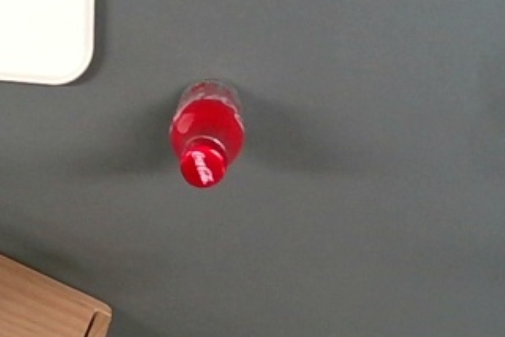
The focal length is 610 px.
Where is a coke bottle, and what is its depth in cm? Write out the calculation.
Pixel: (206, 129)
Edge pixels: (170, 133), (243, 133)
Size in pixels = 243 - 170 = 73 px
True size ≈ 4.9 cm
Depth = focal length × true size / size in pixels = 610 × 4.9 / 73 = 40.9 cm
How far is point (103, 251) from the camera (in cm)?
56.9
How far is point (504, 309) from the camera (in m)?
0.589
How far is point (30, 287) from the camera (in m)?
0.546
